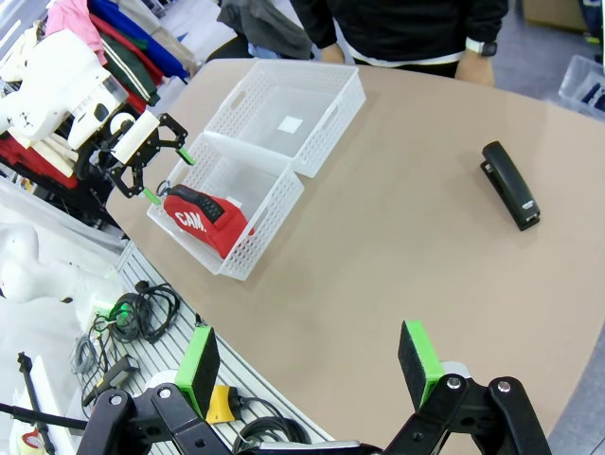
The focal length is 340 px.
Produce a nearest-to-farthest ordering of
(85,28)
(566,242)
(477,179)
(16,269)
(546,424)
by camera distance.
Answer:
(546,424)
(566,242)
(477,179)
(16,269)
(85,28)

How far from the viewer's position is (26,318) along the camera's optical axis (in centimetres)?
141.7

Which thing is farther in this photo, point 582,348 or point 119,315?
point 119,315

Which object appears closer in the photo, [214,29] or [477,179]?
[477,179]

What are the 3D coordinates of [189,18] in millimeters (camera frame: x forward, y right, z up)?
(4362, -1708, 3178)

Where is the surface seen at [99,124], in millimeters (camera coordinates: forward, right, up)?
(406, -281, 144)

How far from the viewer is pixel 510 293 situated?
370mm

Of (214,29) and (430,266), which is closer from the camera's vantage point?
(430,266)

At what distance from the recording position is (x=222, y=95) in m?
0.892

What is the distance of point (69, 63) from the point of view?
0.372 metres

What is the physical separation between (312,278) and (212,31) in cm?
403.8

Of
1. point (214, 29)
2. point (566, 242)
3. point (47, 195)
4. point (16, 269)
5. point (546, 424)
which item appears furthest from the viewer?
point (214, 29)

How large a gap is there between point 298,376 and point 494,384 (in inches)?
16.18

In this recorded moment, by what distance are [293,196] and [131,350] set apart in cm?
66.8

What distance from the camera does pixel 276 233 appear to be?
586 millimetres

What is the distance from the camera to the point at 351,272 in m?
0.489

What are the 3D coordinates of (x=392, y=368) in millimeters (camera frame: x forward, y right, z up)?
(403, 115, -179)

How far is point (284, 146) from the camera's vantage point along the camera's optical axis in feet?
2.194

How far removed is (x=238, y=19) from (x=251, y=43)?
0.262 metres

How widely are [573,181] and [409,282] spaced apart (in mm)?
284

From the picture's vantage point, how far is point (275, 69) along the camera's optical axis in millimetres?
712

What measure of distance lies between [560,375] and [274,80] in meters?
0.786

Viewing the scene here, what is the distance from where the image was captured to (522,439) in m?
0.062
